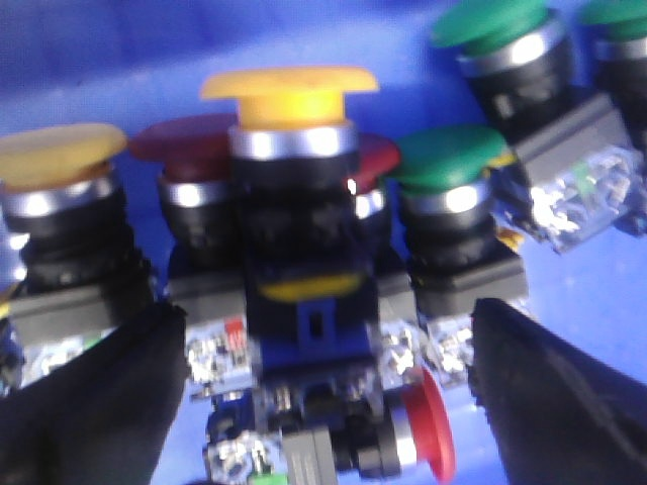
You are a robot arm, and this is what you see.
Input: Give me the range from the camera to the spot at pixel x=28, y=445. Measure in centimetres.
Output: roughly 6.1 cm
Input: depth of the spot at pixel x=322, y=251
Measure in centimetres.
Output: roughly 10.8 cm
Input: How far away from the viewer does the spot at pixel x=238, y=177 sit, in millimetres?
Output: roughly 112 mm
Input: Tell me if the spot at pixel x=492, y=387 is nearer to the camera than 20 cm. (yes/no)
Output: yes
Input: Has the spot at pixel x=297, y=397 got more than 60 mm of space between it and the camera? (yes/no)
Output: yes
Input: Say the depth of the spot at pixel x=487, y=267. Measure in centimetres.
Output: roughly 15.4 cm
